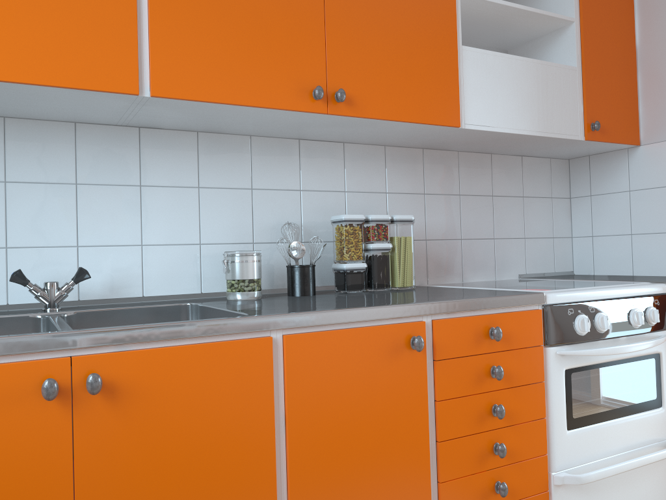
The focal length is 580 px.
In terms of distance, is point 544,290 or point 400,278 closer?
point 544,290

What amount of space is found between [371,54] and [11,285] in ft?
4.15

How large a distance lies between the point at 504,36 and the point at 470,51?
1.64 feet

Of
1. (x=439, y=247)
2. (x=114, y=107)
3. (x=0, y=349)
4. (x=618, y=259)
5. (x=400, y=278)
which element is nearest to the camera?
(x=0, y=349)

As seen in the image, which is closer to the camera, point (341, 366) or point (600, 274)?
point (341, 366)

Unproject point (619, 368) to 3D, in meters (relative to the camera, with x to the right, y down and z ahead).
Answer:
(0.97, 0.40, 1.84)

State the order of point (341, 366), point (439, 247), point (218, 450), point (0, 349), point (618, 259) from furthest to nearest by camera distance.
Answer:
point (618, 259), point (439, 247), point (341, 366), point (218, 450), point (0, 349)

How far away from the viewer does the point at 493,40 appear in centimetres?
244

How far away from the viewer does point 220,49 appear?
157 centimetres

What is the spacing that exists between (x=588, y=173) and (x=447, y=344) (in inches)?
62.0

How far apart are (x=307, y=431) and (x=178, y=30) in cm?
106

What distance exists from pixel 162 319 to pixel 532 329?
3.49 feet

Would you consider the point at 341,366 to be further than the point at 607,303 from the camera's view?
No

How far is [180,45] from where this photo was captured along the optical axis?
152cm

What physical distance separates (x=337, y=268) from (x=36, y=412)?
1085 mm

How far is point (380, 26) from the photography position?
1818mm

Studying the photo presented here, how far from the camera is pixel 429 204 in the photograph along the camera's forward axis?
2.34m

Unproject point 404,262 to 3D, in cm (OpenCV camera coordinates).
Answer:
(31, 7, 202)

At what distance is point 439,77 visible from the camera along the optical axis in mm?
1924

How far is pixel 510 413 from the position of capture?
1.60 m

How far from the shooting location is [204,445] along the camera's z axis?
1.19 metres

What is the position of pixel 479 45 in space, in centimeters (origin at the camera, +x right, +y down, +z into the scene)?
(71, -86, 251)

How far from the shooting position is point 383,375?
141 cm
